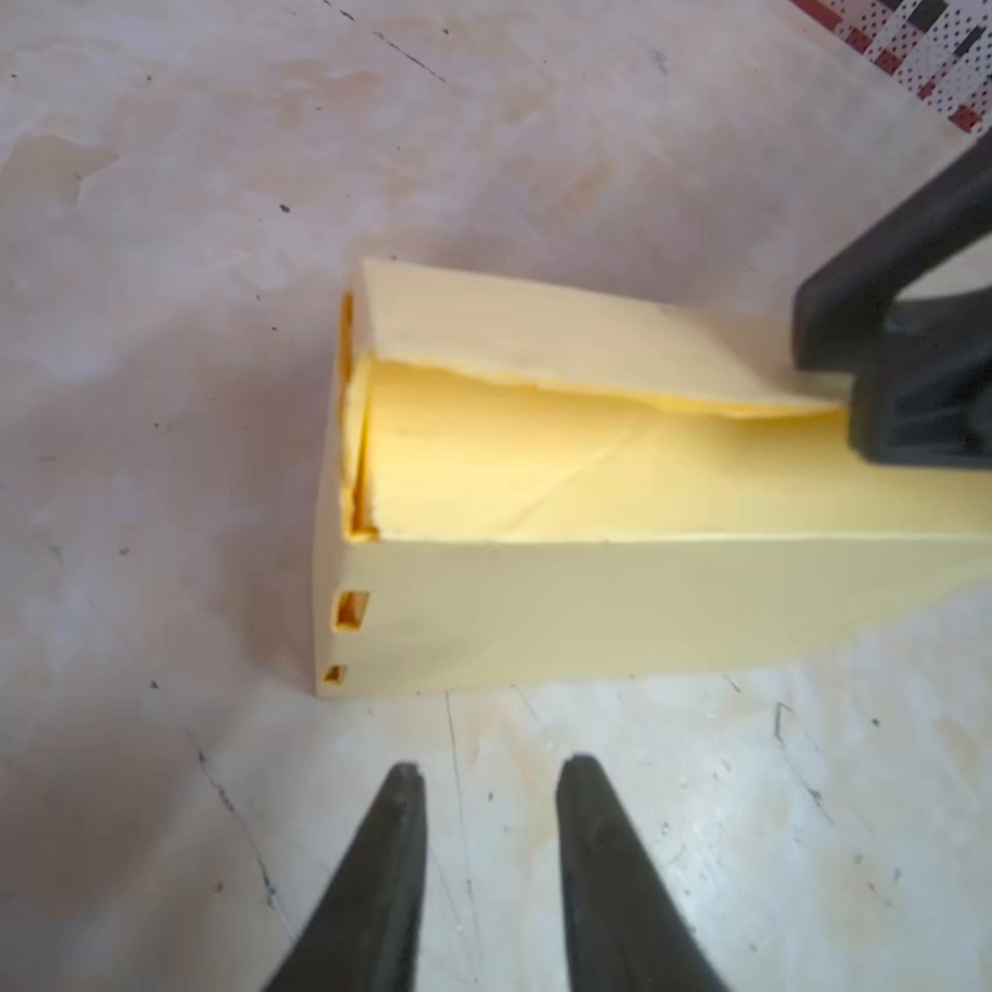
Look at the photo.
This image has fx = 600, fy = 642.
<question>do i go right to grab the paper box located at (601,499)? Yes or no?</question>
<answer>yes</answer>
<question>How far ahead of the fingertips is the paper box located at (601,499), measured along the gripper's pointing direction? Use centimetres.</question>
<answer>1.7 cm</answer>
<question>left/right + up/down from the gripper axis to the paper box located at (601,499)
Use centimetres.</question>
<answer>right by 1.7 cm; up by 4.1 cm</answer>
